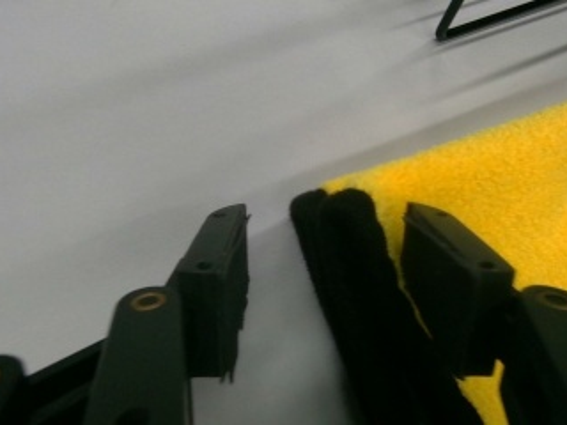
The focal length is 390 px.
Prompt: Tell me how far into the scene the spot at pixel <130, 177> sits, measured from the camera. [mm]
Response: 128 mm.

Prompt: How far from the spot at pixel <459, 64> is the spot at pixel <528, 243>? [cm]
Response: 9.0 cm.

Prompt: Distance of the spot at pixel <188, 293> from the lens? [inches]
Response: 2.9 in.

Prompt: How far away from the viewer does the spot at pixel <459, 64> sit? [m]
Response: 0.163 m.

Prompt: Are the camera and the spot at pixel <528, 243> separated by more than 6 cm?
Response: Yes.

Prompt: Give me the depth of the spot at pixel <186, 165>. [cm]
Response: 13.2 cm.

